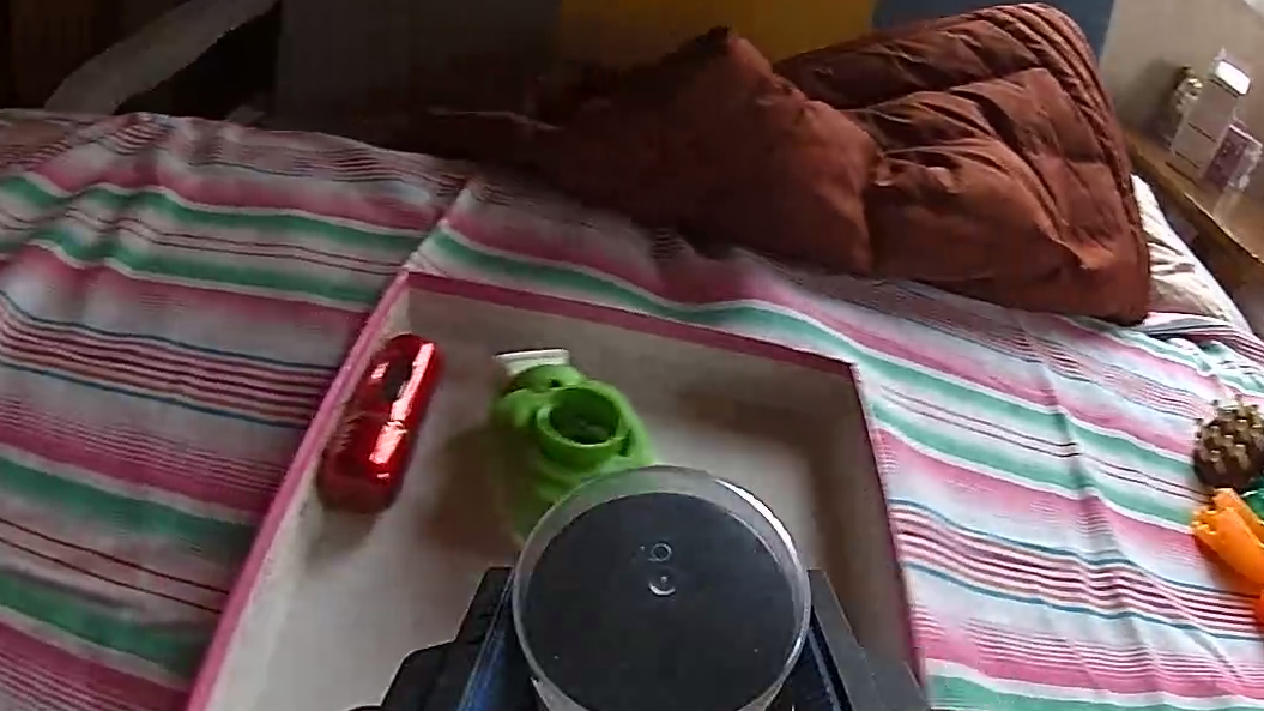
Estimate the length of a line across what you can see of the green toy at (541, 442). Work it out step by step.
Actual size ≈ 4.5 cm
Edges: (495, 470), (622, 395)
Size in pixels = √((622 - 495)² + (470 - 395)²) = 147 px
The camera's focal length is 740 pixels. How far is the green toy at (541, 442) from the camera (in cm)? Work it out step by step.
Distance from the camera = focal length · actual size / size in pixels = 740 · 4.5 / 147 = 22.7 cm
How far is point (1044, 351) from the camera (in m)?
0.418
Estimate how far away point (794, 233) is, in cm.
39.0
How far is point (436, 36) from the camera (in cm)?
81.9
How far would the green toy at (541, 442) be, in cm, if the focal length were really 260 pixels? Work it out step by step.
Distance from the camera = focal length · actual size / size in pixels = 260 · 4.5 / 147 = 8.0 cm
